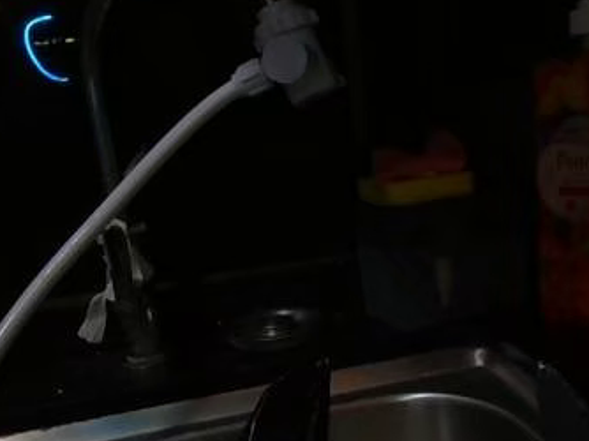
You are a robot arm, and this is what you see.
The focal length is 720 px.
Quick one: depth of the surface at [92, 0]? Approx. 18.7 inches.
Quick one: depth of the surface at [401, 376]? Approx. 19.8 inches.
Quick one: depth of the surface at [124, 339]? Approx. 21.7 inches.
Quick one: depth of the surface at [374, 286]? Approx. 22.1 inches.
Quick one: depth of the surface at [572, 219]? Approx. 18.7 inches.
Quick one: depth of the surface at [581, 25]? Approx. 18.3 inches.
